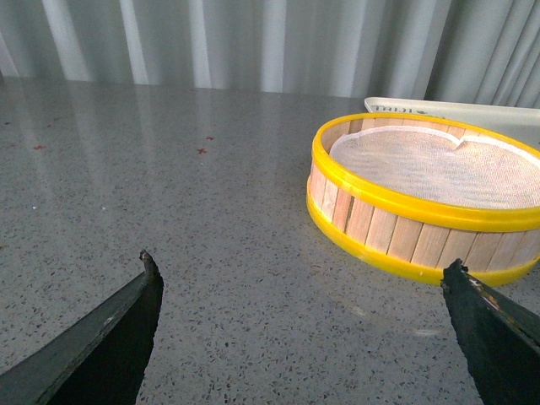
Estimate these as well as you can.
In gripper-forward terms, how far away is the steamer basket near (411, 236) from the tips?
4.8in
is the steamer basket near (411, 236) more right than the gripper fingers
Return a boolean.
True
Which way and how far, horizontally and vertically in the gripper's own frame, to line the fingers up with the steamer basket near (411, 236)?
3.7in right, then 2.7in down
